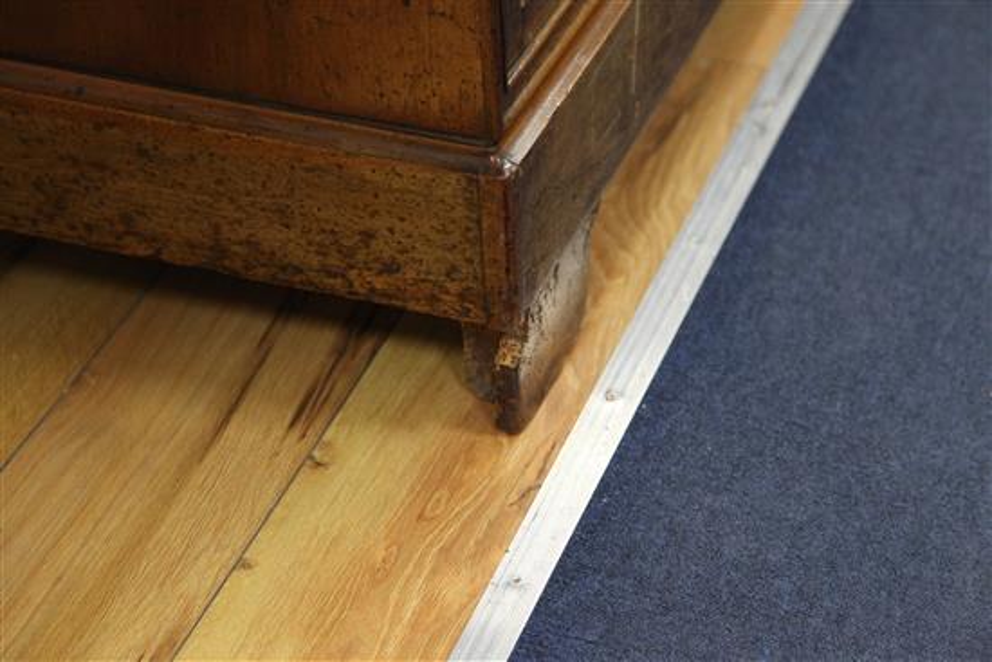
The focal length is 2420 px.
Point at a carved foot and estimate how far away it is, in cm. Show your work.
Position in the image: (531, 341)
Endpoints: (496, 422), (590, 217)
Size in pixels = sqrt((590 - 496)^2 + (422 - 217)^2) = 226 px
Actual size: about 14.0 cm
Distance from the camera = focal length * actual size / size in pixels = 2420 * 14.0 / 226 = 149.9 cm
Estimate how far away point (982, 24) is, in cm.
183.3
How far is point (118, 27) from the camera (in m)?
1.392
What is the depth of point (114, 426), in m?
1.529
